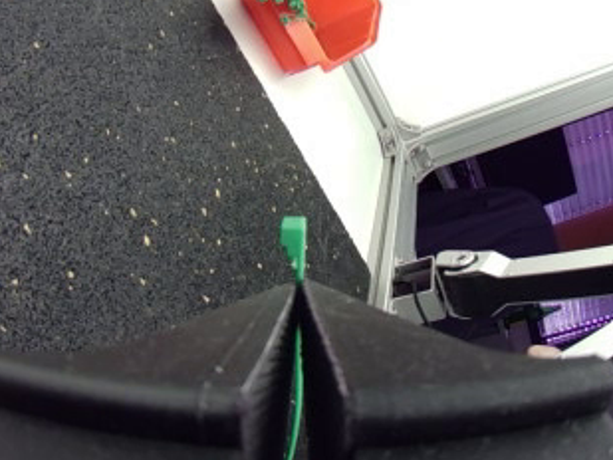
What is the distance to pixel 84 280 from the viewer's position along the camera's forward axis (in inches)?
8.93

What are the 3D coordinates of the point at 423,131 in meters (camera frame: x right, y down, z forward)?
(0.232, -0.190, 0.851)

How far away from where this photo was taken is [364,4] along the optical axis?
631 millimetres

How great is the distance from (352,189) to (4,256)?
51.7cm

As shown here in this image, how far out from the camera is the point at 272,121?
1.525ft

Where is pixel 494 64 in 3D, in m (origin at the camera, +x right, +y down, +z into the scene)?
(0.356, -0.300, 0.747)

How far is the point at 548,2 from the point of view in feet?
2.116

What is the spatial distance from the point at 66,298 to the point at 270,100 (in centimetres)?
35.2

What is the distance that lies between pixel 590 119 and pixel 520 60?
2.143 metres

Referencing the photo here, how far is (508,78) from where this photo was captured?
0.758m

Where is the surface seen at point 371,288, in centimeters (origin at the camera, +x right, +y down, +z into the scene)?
(8.6, 7.8, 58.7)

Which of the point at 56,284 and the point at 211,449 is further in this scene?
the point at 56,284

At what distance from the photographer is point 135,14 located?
306mm

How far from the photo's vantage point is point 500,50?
72.8 centimetres

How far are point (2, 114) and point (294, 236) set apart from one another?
0.188 metres

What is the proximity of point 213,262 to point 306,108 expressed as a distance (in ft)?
1.053

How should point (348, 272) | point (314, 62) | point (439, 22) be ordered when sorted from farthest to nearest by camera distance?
point (439, 22) > point (348, 272) > point (314, 62)

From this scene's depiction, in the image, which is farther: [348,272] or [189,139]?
[348,272]

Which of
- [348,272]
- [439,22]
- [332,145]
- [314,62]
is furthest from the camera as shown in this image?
[439,22]

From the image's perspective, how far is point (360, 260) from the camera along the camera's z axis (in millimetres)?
576

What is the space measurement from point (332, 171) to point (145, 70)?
338 mm

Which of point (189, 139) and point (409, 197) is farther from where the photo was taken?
point (409, 197)

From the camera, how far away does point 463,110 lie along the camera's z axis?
32.44 inches
